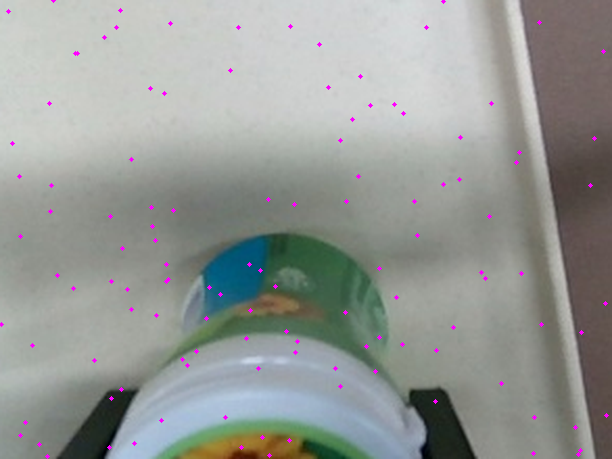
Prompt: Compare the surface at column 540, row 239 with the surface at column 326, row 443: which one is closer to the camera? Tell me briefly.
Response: The surface at column 326, row 443.

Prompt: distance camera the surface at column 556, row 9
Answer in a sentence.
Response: The camera is 183 mm from the surface at column 556, row 9.

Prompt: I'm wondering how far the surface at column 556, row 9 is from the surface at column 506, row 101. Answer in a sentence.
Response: They're about 25 mm apart.

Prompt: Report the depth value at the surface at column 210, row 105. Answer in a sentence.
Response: It's about 191 mm away.

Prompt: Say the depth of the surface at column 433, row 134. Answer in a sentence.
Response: It's about 190 mm away.

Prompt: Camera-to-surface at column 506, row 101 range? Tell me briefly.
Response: Close to 186 mm.

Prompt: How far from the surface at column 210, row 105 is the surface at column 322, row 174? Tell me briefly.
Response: Straight line: 32 mm.

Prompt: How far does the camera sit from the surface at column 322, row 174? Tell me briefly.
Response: 193 mm from the camera.

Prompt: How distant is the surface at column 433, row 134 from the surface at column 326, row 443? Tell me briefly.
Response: About 93 mm.

